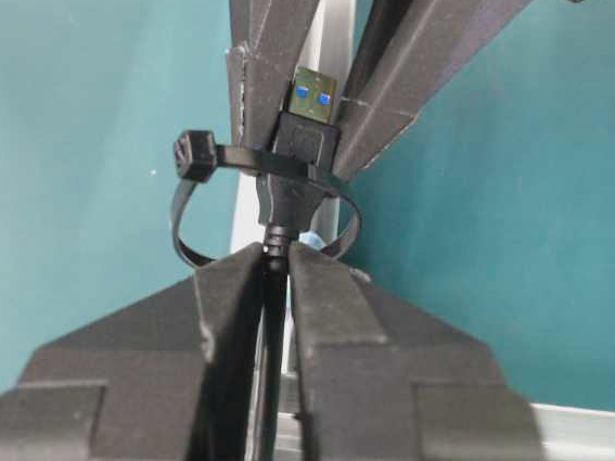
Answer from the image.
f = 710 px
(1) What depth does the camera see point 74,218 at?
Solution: 21.3 centimeters
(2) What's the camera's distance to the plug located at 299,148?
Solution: 16.0 centimeters
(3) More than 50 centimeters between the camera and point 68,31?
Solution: no
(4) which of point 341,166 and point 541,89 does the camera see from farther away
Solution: point 541,89
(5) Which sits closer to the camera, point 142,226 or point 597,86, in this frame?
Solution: point 142,226
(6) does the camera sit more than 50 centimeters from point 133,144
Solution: no
